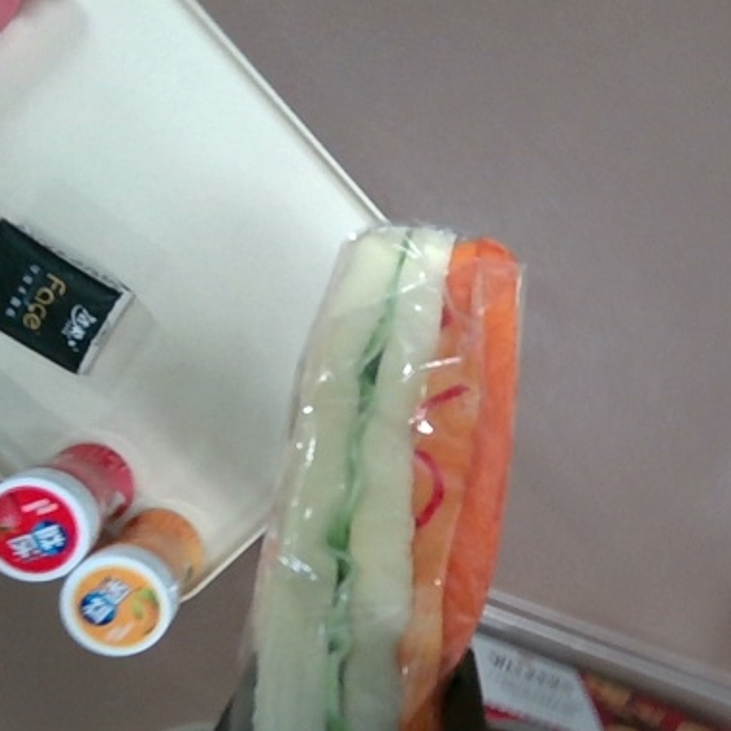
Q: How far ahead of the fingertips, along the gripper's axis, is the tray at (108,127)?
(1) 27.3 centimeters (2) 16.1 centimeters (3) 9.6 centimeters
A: 1
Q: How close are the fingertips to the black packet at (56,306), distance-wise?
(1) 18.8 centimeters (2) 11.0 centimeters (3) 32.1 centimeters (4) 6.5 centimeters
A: 3
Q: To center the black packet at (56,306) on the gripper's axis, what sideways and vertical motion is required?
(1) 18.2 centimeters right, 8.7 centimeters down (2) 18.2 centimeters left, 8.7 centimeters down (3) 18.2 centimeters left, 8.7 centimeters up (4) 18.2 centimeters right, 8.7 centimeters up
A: 3
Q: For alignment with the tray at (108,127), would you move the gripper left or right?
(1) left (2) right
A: 1
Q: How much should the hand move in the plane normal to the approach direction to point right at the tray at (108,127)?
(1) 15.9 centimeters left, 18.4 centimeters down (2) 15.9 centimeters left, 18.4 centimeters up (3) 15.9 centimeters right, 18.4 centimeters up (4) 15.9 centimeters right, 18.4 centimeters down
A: 2
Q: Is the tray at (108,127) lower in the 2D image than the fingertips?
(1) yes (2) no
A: 2
